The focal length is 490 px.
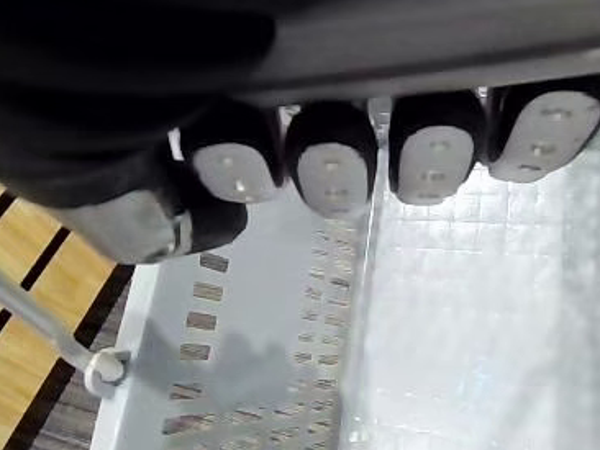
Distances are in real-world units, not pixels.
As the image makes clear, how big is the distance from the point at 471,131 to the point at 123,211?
5.9 cm

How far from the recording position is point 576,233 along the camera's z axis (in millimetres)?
305

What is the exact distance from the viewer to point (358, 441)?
0.321 metres

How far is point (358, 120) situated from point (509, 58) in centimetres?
2.6

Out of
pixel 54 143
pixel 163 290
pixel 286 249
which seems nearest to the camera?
pixel 54 143

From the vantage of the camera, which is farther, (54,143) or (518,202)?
(518,202)

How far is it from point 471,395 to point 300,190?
0.264 metres

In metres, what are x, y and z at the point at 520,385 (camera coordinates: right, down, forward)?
(0.134, 0.098, 0.296)

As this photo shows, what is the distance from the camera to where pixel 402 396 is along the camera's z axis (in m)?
0.319

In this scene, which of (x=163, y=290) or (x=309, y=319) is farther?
(x=309, y=319)

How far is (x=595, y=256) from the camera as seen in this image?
0.297 m

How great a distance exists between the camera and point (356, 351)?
1.096 feet

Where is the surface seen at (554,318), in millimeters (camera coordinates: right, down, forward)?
(156, 57, 297)

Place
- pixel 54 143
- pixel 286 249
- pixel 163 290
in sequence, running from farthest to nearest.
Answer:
pixel 286 249
pixel 163 290
pixel 54 143

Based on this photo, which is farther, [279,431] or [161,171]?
[279,431]

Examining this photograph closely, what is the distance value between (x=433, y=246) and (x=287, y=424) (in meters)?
0.150

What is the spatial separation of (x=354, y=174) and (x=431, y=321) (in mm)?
262

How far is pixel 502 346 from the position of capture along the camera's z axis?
0.305 metres

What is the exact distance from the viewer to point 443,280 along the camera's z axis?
1.077 ft

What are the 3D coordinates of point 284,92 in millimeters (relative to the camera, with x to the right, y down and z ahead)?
(-2, -19, 71)

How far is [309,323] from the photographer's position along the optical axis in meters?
0.291

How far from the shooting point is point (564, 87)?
0.068 m

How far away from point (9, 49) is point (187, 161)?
3.8 cm
